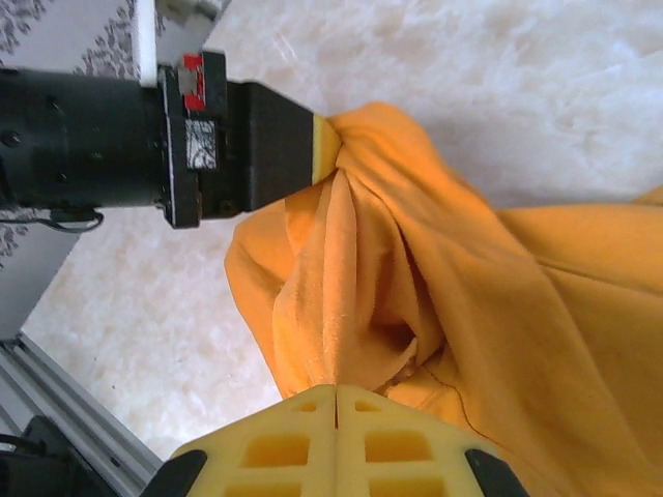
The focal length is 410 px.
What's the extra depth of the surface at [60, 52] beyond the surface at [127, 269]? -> Around 3.2 inches deeper.
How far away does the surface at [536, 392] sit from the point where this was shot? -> Approximately 8.0 inches.
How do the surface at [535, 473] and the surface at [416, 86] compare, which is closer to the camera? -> Looks like the surface at [535, 473].
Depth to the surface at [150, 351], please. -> The camera is 16.2 inches from the surface at [150, 351].
